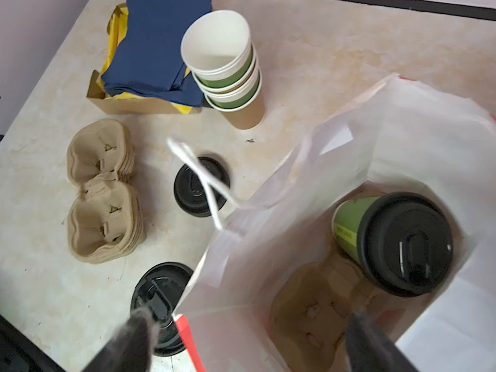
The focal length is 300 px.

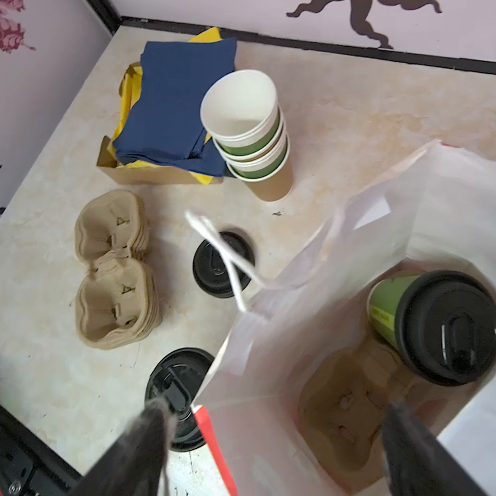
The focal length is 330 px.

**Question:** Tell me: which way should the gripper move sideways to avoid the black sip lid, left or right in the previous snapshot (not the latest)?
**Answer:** left

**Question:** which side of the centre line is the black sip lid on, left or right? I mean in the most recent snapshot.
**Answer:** right

